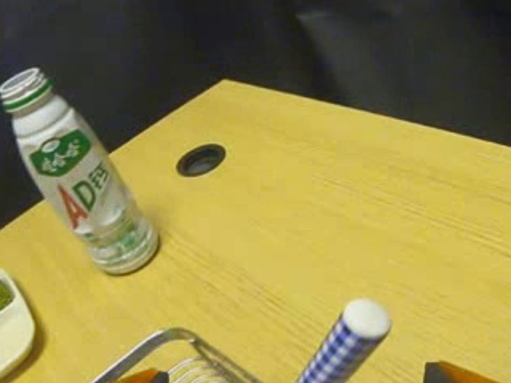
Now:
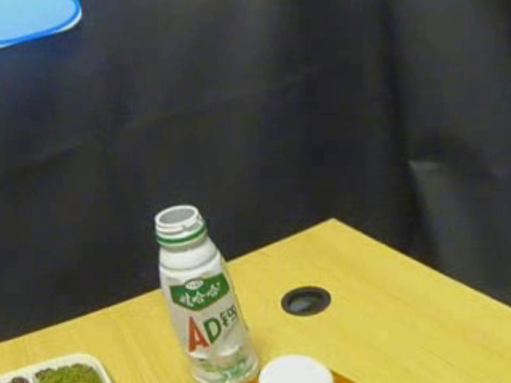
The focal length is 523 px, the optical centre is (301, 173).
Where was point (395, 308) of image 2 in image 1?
[294, 148]
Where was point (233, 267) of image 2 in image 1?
[127, 143]
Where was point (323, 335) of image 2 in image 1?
[221, 190]
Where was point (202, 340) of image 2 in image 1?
[79, 211]
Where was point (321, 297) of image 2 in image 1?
[217, 154]
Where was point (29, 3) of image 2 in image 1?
out of view
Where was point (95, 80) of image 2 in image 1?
out of view
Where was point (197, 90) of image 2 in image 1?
out of view
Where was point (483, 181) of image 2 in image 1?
[374, 27]
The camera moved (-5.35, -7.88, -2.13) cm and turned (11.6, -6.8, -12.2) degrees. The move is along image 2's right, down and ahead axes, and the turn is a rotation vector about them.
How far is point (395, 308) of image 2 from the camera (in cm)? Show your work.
Match in image 1: (294, 148)
Lens distortion: too large to triangulate
Estimated depth ~ 54.2 cm
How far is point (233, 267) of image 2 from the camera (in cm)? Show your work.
Match in image 1: (127, 143)
Lens distortion: too large to triangulate
Estimated depth ~ 67.5 cm
